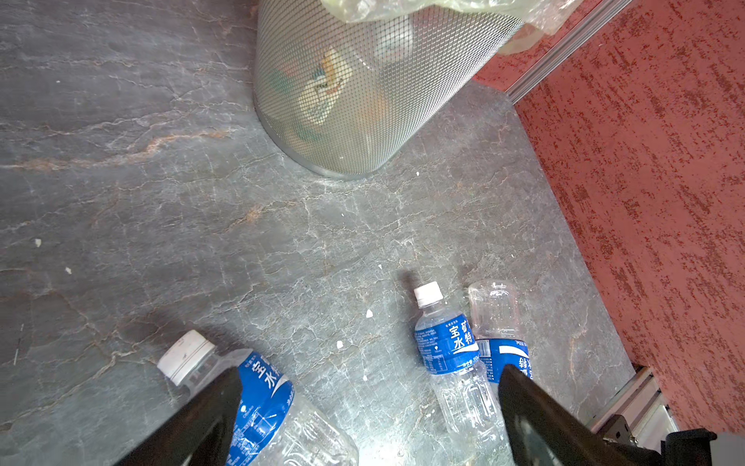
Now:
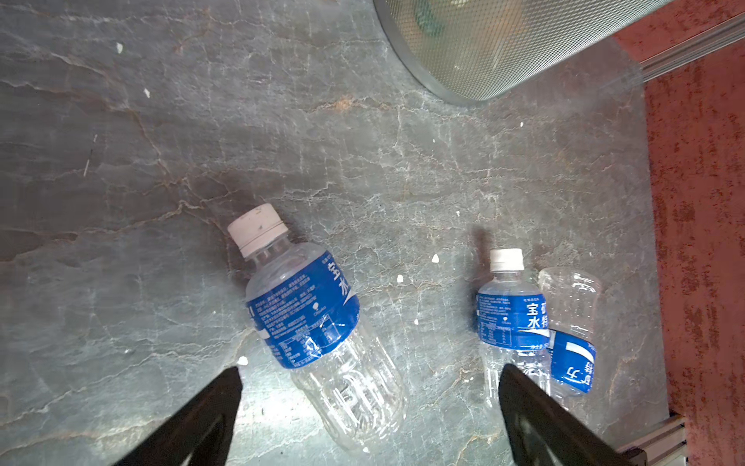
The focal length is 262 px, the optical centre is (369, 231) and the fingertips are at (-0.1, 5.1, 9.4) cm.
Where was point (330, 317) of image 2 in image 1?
[260, 413]
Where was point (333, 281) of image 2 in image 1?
[258, 379]
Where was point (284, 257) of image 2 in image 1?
[212, 373]
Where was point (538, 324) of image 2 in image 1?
[463, 343]
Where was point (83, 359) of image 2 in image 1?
out of view
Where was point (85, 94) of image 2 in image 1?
[9, 293]
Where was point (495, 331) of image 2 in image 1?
[432, 361]
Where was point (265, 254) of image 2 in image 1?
[195, 375]
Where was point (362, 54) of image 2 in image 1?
[262, 169]
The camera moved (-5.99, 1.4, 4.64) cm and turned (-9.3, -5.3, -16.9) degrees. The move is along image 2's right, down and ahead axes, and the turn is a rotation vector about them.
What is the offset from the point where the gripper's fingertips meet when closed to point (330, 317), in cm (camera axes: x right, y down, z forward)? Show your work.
Match in image 1: (260, 413)
Lens distortion: small
Without the rotation = (260, 413) rotated by (9.3, 5.3, 16.9) degrees = (258, 321)
Parallax in x = 258 - 330 = -72 px
Pixels from centre = 258 - 369 = -111 px
Depth = (focal length * move right - pixels from centre * move ahead) / parallax = (262 * (-5.99) - (-111) * 4.64) / (-72) = (-1569.38 - (-515.04)) / (-72) = -1054.34 / (-72) = 14.6 cm
Right of the camera: about -2.2 cm
Down from the camera: about 4.5 cm
From the fingertips = (right, down, depth) - fingertips = (-2.2, 4.5, 14.6) - (-0.1, 5.1, 9.4) = (-2.1, -0.6, 5.2) cm
Between the fingers? no
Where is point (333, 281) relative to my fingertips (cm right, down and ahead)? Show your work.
Match in image 1: (258, 379)
Lens distortion: small
Without the rotation = (258, 379) rotated by (9.3, 5.3, 16.9) degrees = (263, 293)
Parallax in x = 263 - 333 = -70 px
Pixels from centre = 263 - 369 = -106 px
Depth = (focal length * move right - pixels from centre * move ahead) / parallax = (262 * (-5.99) - (-106) * 4.64) / (-70) = (-1569.38 - (-491.84)) / (-70) = -1077.54 / (-70) = 15.4 cm
Right of the camera: about -2.1 cm
Down from the camera: about 2.7 cm
From the fingertips = (right, down, depth) - fingertips = (-2.1, 2.7, 15.4) - (-0.1, 5.1, 9.4) = (-2.0, -2.4, 6.0) cm
Between the fingers? no
